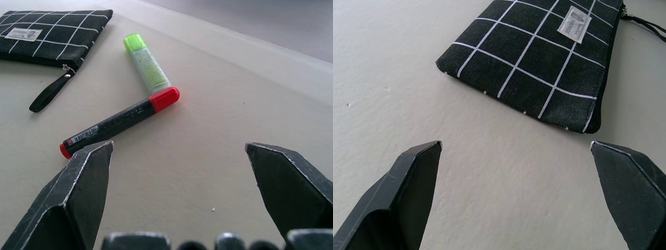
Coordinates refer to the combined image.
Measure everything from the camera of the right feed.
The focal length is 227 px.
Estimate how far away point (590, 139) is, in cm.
18.1
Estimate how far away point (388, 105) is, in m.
0.160
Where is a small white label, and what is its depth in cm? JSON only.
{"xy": [575, 25], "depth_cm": 23.1}
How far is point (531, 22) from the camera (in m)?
0.217
